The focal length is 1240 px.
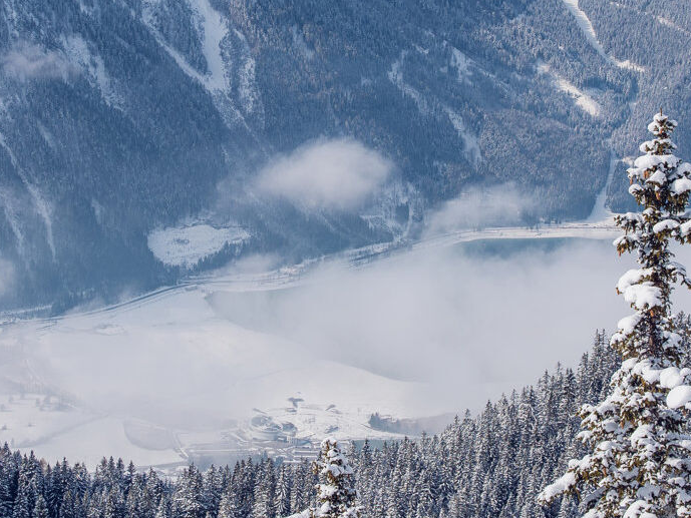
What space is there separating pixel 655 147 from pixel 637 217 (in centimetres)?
182

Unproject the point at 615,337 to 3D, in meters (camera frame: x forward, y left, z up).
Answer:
(31.71, -6.84, -1.98)

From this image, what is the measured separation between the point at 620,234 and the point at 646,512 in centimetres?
717

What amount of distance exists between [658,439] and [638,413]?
2.77ft

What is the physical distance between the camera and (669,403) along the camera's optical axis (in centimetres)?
3054

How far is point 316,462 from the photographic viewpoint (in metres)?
55.0

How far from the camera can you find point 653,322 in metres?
32.1

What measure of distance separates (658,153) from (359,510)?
29292 mm

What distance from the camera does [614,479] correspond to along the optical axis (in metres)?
32.9

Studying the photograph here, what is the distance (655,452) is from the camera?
3230 centimetres

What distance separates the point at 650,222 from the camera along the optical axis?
3201cm

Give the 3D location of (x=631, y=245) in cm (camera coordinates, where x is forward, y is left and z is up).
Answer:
(3207, -732, 33)

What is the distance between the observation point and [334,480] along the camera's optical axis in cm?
5448

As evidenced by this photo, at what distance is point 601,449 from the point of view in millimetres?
32970

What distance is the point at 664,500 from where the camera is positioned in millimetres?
32495

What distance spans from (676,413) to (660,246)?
167 inches

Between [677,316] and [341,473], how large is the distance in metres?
25.2

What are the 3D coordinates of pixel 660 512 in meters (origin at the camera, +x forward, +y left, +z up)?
(32.46, -8.16, -6.55)
